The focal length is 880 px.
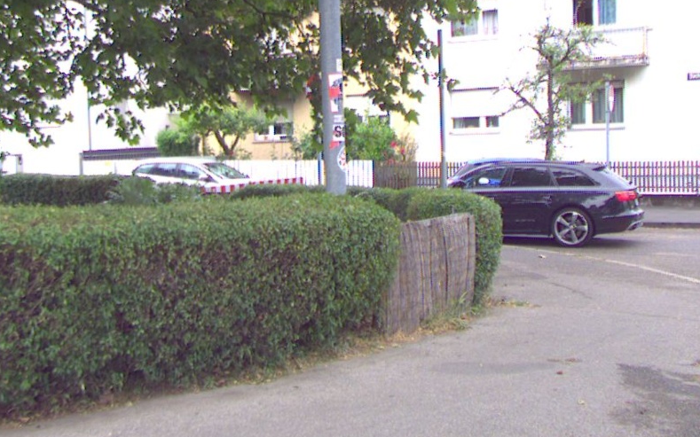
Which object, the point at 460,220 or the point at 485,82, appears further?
the point at 485,82

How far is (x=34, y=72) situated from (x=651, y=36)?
19.6 m

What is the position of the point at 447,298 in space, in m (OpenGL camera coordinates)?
(0.79, -0.63, -7.49)

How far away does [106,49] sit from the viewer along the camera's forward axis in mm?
7897

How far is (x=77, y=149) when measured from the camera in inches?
1381

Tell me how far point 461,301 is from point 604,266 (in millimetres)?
4601

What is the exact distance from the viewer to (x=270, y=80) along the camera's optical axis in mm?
10733

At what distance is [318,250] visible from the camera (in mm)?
5594

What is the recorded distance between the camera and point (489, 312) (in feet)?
26.4

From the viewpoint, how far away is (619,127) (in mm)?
26685

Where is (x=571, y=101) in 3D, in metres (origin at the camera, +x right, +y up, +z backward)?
(6.63, 3.42, -27.24)

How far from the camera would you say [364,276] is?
6.10 meters

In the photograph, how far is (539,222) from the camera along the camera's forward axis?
15867mm

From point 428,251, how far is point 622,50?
2004 centimetres

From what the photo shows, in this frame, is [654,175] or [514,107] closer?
[654,175]

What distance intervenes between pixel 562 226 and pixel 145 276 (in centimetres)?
1214

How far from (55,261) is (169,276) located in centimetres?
74

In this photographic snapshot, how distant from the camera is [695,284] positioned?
33.3 ft

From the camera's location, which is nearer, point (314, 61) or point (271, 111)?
point (314, 61)

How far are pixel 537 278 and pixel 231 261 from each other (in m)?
5.90

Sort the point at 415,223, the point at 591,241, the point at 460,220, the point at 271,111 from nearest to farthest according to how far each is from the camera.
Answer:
the point at 415,223 → the point at 460,220 → the point at 271,111 → the point at 591,241

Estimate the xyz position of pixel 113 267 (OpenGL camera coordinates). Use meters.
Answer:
(-1.23, -0.24, -4.47)

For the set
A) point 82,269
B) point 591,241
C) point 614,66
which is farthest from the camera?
point 614,66
